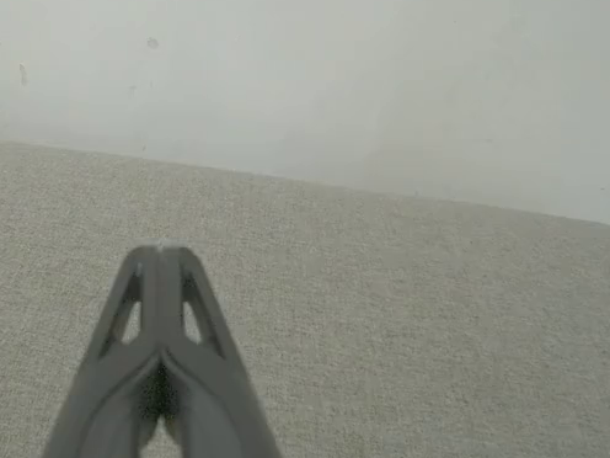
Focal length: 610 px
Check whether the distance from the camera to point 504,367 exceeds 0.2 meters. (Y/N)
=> Y
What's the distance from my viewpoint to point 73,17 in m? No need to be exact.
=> 0.50
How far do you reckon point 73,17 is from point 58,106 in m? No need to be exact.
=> 0.09
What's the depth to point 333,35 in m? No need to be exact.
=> 0.52
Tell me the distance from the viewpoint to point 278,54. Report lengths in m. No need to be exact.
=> 0.53
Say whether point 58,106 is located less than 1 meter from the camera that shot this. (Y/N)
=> Y
